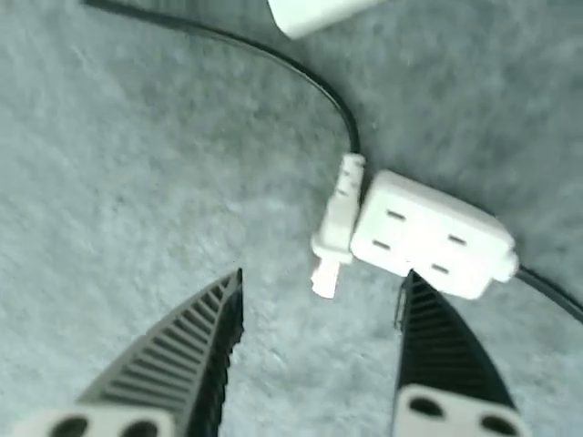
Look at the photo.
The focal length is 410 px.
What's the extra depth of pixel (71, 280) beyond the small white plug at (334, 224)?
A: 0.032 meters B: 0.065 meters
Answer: B
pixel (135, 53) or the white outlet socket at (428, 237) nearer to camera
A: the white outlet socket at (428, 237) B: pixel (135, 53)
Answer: A
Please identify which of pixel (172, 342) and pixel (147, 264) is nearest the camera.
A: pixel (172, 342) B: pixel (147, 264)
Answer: A
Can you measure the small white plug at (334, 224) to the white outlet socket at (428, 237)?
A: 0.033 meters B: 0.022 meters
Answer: A
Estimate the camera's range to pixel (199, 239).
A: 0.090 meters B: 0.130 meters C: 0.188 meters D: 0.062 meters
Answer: C
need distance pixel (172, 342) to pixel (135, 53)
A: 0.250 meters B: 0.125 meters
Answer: B
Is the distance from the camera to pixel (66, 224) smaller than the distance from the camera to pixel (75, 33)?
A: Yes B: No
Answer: B
